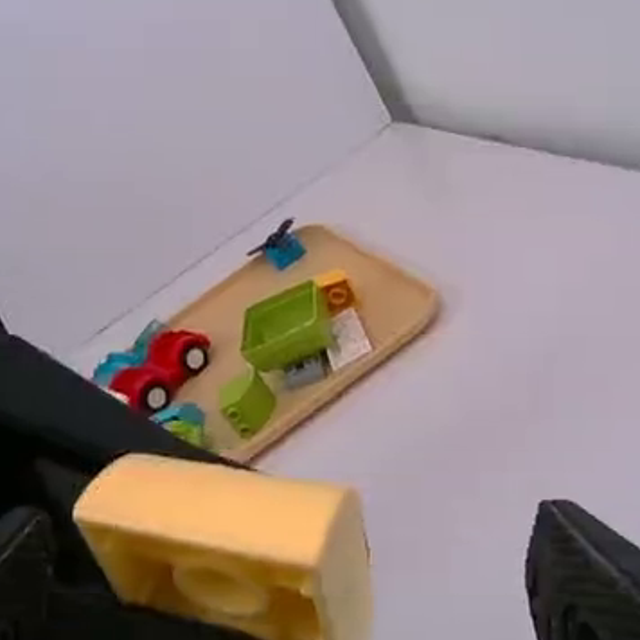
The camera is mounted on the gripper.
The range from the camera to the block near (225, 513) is 86 millimetres.
